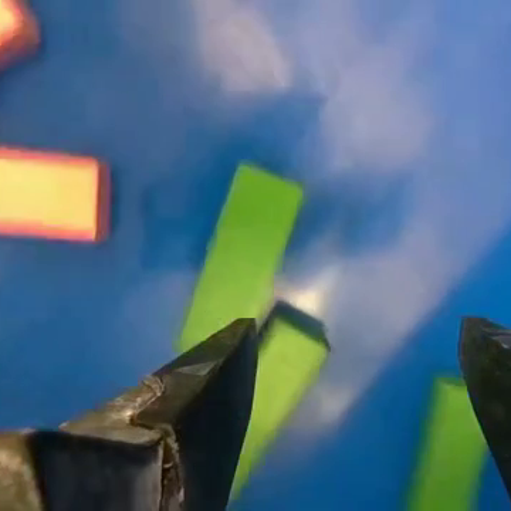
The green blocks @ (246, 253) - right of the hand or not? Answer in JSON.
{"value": false}
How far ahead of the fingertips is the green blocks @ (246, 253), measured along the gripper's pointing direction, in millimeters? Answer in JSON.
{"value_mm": 66}
